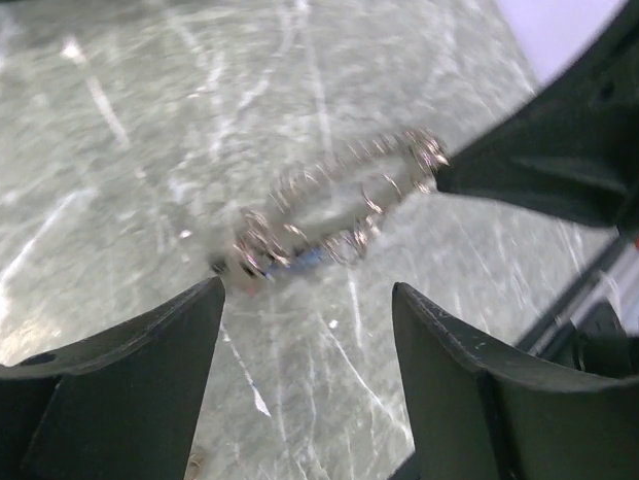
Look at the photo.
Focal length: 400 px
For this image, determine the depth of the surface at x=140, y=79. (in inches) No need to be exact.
Roughly 13 inches.

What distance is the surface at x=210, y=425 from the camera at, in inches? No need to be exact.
Roughly 11 inches.

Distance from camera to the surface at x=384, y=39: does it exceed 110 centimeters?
No.

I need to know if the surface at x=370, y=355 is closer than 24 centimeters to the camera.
No.

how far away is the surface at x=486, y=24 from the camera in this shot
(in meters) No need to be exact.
Roughly 0.59 meters.

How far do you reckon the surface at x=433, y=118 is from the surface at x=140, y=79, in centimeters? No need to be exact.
Roughly 32 centimeters.

